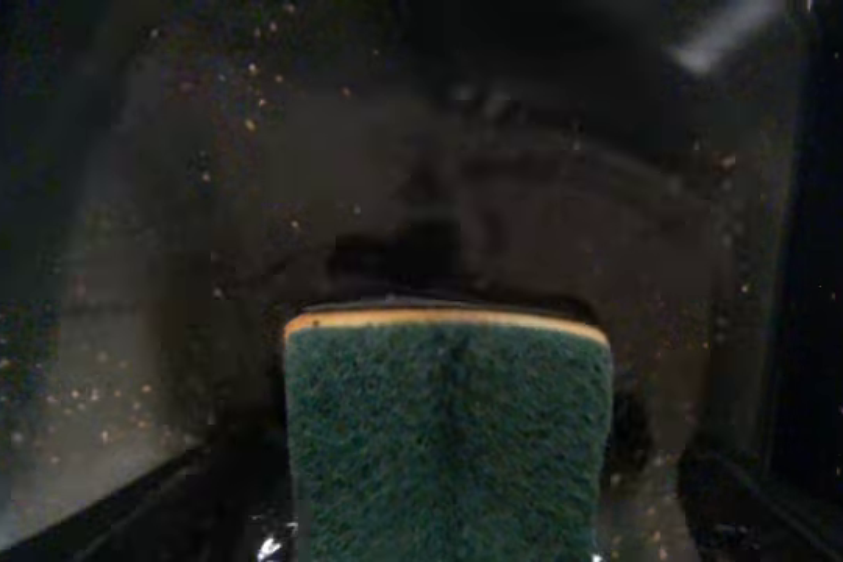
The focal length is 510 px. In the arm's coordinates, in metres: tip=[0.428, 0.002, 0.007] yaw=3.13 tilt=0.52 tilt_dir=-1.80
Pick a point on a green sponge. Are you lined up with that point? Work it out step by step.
Green sponge: pixel (447, 437)
Spot straight below the gripper: (457, 455)
Gap right in the image ≈ -0.002 m
Gap up in the image ≈ 0.004 m
Image right, in the arm's axes = (cos(yaw), sin(yaw)) = (cos(3.13), sin(3.13)) = (-1.000, 0.012)
Image up, in the arm's axes = (-sin(yaw), cos(yaw)) = (-0.012, -1.000)
Move = gap right × image right + gap up × image up = -0.002 × (-1.000, 0.012) + 0.004 × (-0.012, -1.000) = (0.002, -0.004) m
Target = tip + move = (0.428, 0.002) + (0.002, -0.004) = (0.430, -0.002) m
Length of the move = √(0.002² + (-0.004)²) = 0.004 m
Lined up (within 0.02 m)? 0.004 < 0.02, so yes
